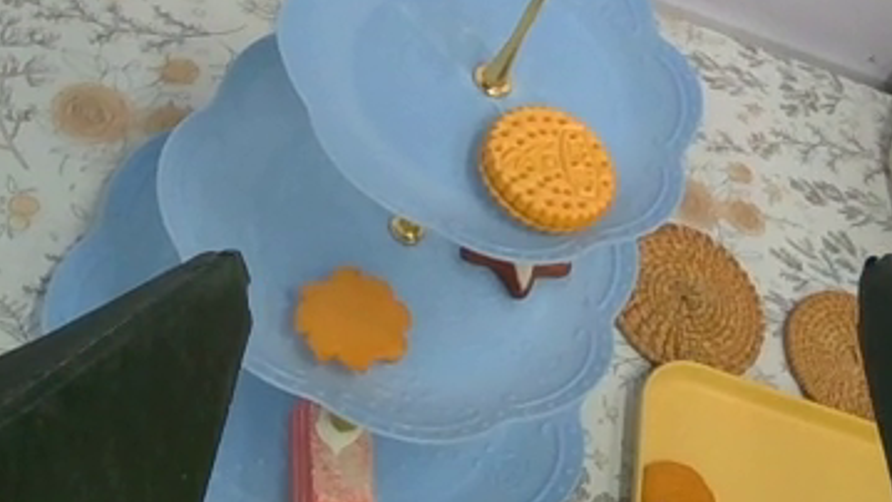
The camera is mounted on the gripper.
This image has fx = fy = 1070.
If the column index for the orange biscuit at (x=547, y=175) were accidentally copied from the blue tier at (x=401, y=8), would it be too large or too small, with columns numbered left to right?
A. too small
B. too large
A. too small

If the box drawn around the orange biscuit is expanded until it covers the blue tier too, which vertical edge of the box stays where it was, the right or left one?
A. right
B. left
A. right

